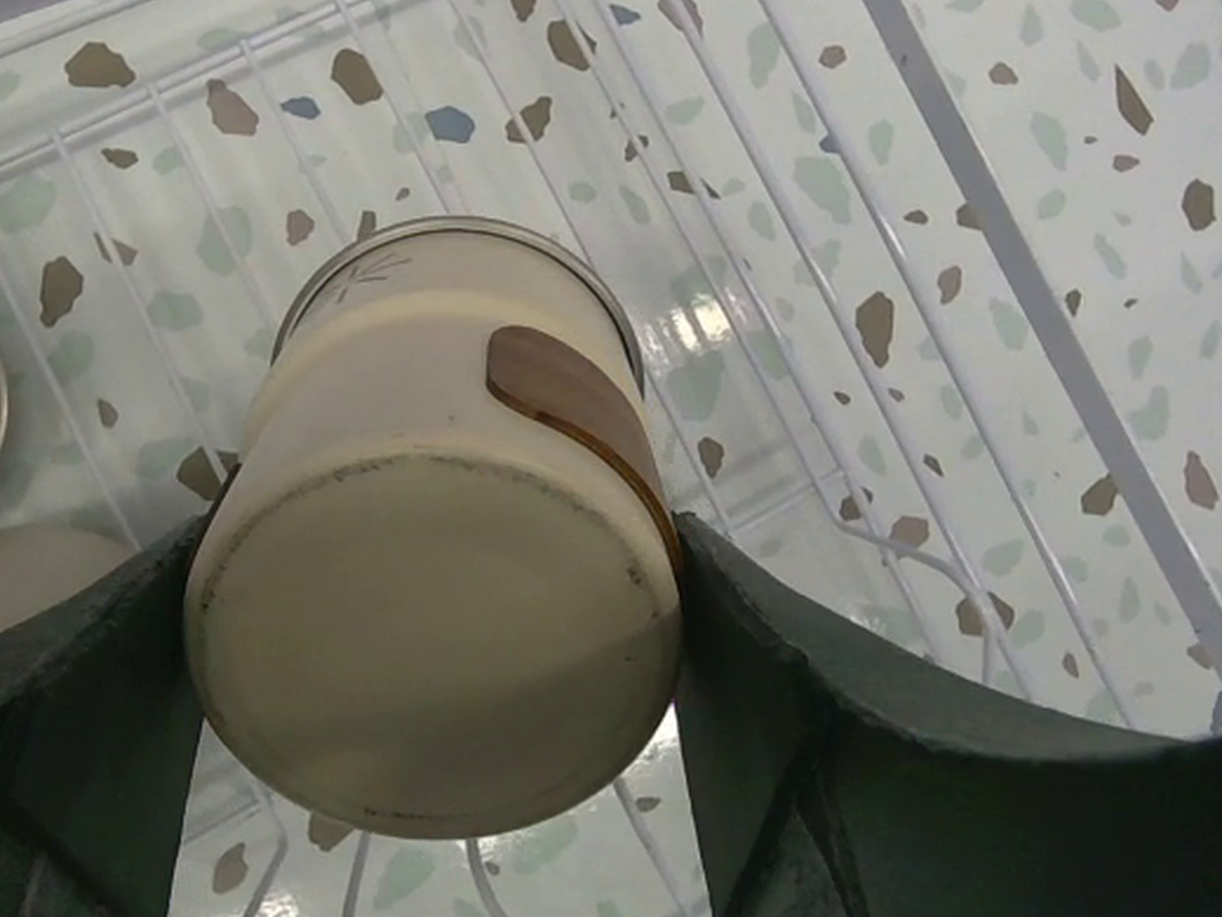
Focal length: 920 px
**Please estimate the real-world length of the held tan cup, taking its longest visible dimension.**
10.1 centimeters

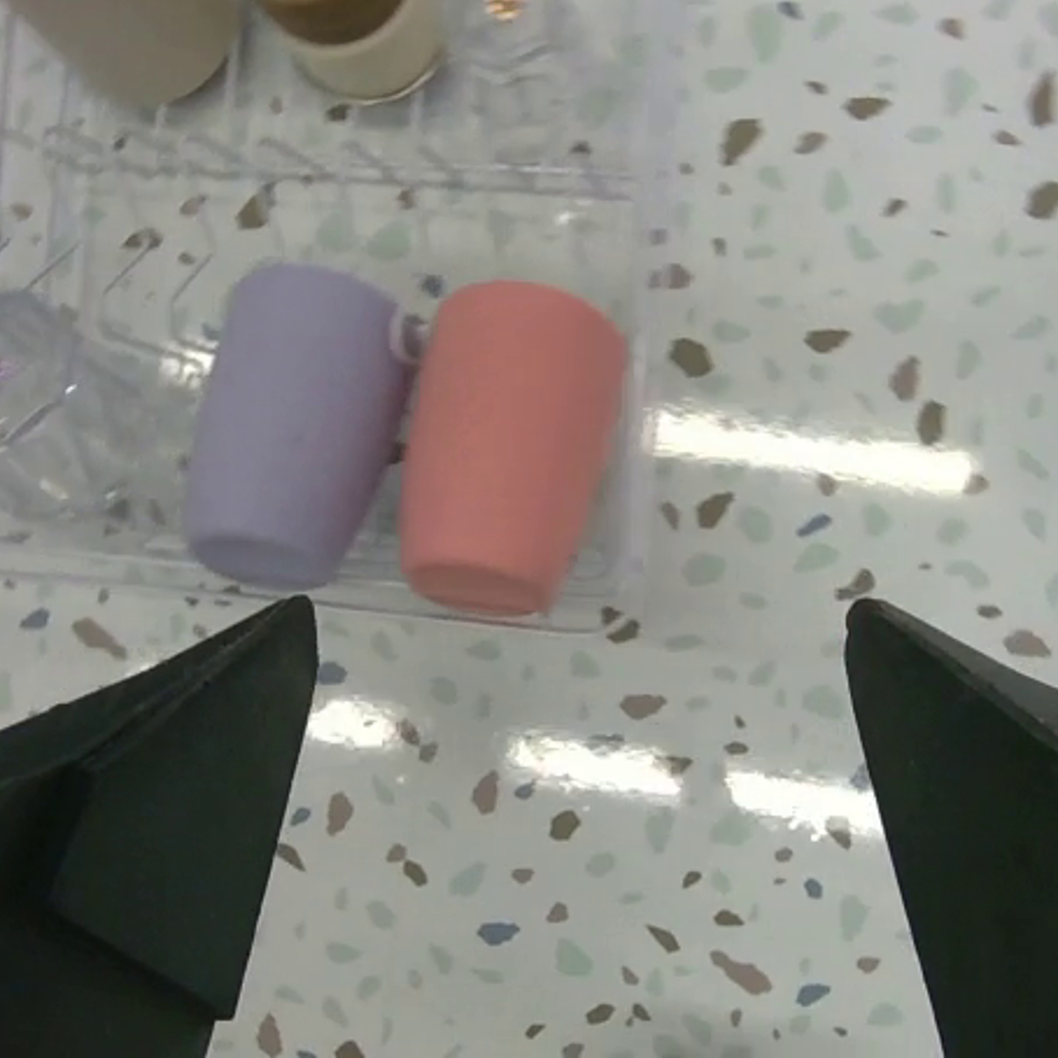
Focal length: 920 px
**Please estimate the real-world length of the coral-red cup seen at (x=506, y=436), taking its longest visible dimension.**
11.7 centimeters

